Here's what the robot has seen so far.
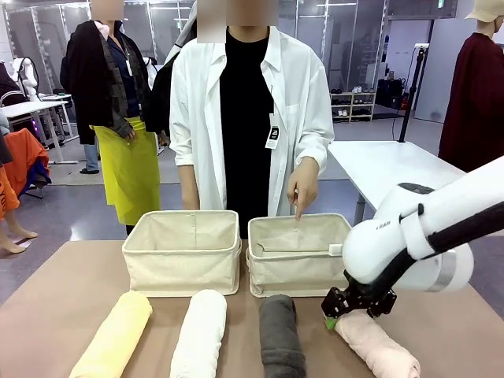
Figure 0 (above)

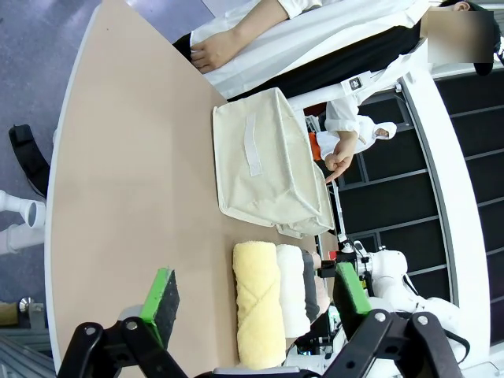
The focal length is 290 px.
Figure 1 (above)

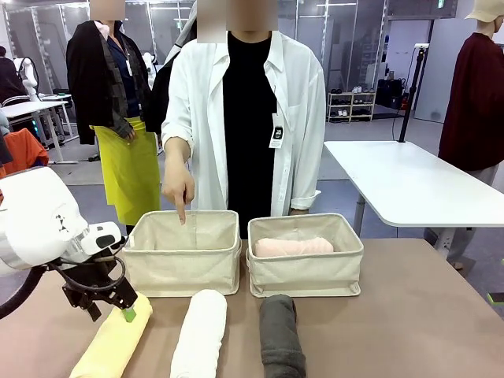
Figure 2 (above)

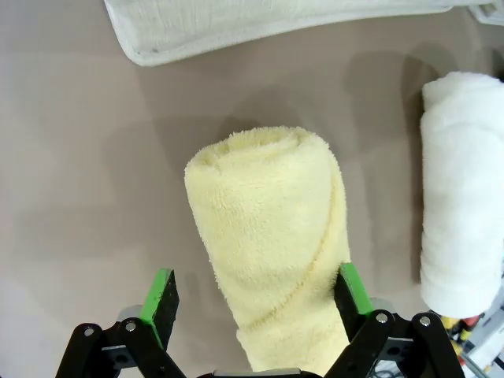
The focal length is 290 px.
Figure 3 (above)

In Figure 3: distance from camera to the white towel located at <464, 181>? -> By my estimate, the white towel located at <464, 181> is 0.16 meters from the camera.
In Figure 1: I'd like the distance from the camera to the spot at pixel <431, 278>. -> The estimated depth of the spot at pixel <431, 278> from the camera is 3.38 meters.
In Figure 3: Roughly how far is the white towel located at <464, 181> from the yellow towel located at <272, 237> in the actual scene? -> The vector from the white towel located at <464, 181> to the yellow towel located at <272, 237> has a length of 0.15 meters.
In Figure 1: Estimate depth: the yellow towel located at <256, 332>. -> Along the camera's viewing axis, the yellow towel located at <256, 332> is 0.42 meters out.
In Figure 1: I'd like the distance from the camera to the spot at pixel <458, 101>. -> The spot at pixel <458, 101> sits 3.46 meters from the camera.
